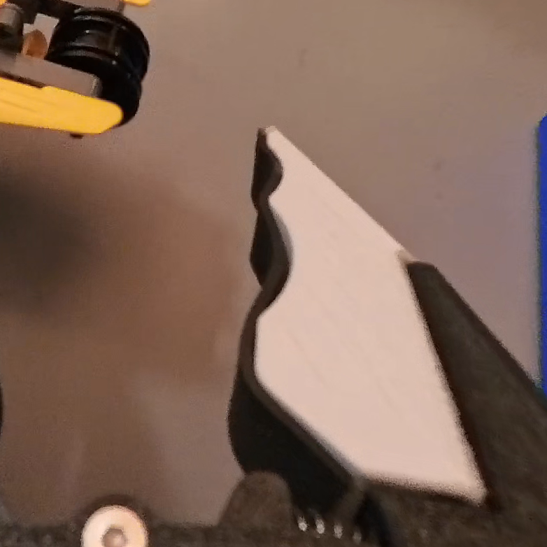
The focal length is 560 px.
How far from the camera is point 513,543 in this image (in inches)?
2.72

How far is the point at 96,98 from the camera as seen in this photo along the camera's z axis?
0.131 meters

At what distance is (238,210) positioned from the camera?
0.226 m

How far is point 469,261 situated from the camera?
26.5cm

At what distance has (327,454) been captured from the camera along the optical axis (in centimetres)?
7.3

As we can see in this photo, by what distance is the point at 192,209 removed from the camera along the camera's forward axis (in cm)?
21.7

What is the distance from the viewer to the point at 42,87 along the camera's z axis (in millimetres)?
128

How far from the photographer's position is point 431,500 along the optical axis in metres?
0.071
